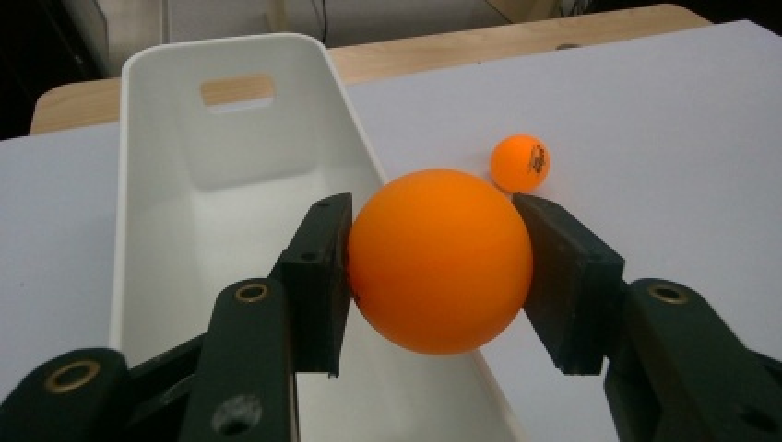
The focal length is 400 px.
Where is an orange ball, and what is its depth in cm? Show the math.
Pixel: (519, 155)
Edge pixels: (491, 162), (548, 162)
Apparent span = 548 − 491 = 57 px
Real span ≈ 3.7 cm
Depth = focal length × real span ÷ apparent span = 400 × 3.7 ÷ 57 = 26.0 cm
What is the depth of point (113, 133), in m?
0.30
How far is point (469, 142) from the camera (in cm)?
32.3
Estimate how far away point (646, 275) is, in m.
0.25
